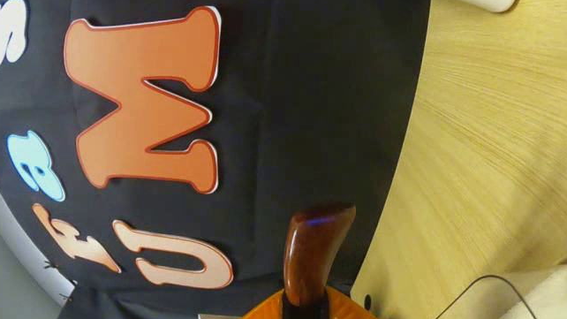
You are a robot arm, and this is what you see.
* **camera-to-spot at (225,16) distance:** 19.8 inches.
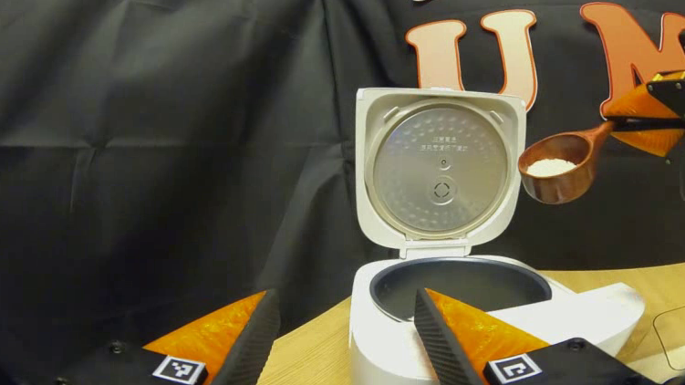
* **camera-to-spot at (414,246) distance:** 16.2 inches.
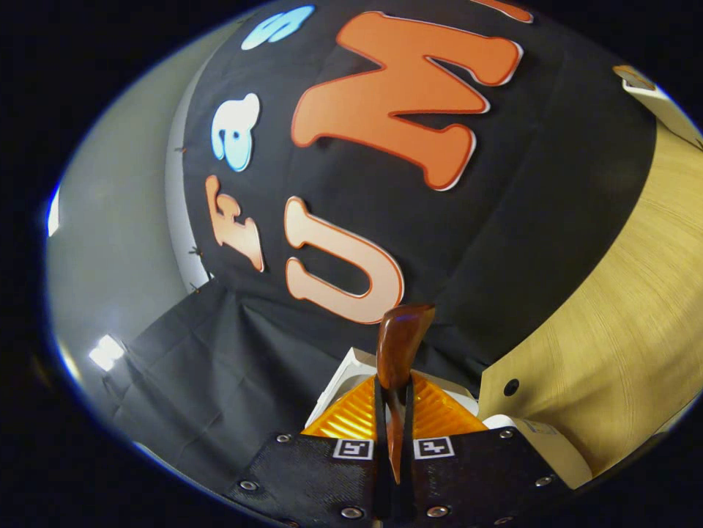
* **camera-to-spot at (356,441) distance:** 2.5 inches.
